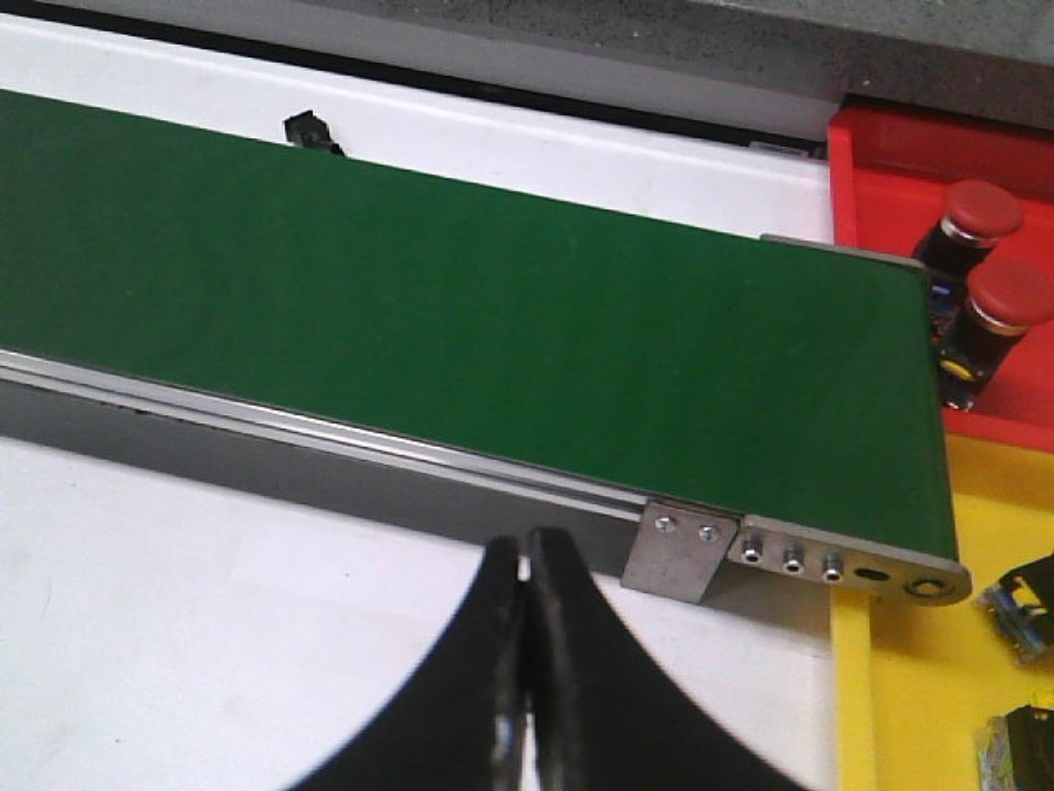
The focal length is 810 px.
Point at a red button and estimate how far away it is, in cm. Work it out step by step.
Location: (982, 210)
Edges: (946, 209), (1020, 209)
Span in pixels = 1020 - 946 = 74 px
Actual span ≈ 3.4 cm
Depth = focal length × actual span / span in pixels = 810 × 3.4 / 74 = 37.2 cm
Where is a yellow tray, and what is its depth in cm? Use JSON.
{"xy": [924, 671], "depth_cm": 32.5}
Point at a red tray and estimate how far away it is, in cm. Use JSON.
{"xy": [898, 157], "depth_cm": 51.7}
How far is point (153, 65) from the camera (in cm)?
56.5
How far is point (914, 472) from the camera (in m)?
0.30
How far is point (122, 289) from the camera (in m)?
0.34
